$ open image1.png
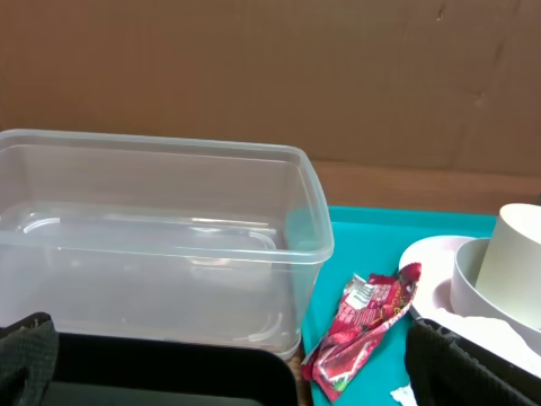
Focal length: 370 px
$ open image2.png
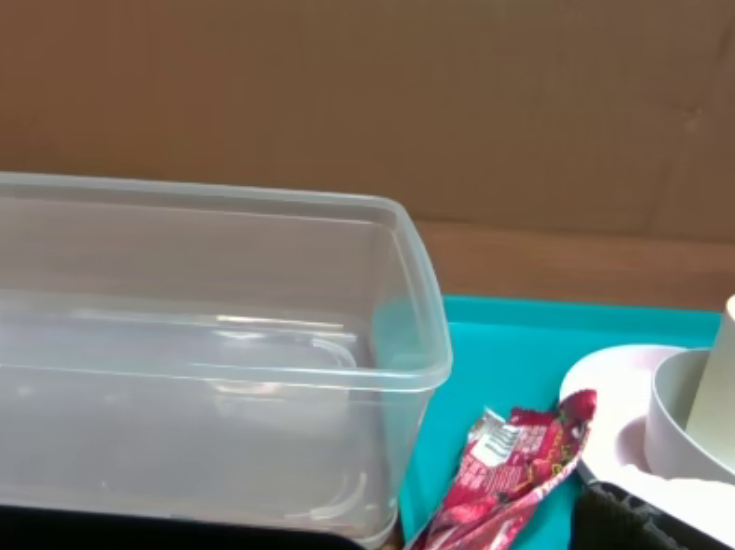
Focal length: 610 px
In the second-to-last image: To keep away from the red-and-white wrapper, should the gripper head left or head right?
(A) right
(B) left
(B) left
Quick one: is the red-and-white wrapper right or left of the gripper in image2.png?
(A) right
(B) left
(A) right
